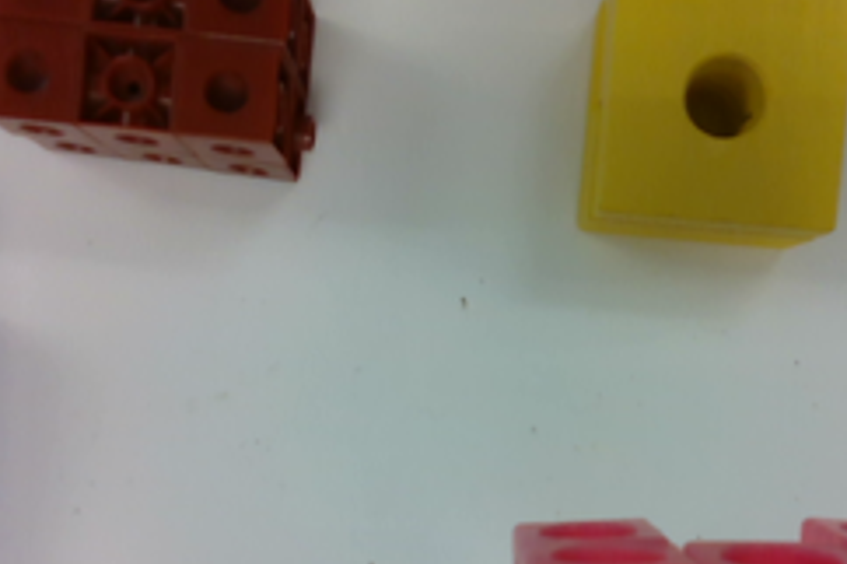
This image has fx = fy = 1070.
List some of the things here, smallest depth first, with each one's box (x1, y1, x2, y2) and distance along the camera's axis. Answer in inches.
1. dark red cube block: [80, 28, 200, 165], 8.3 in
2. dark red cube block: [172, 39, 308, 175], 8.3 in

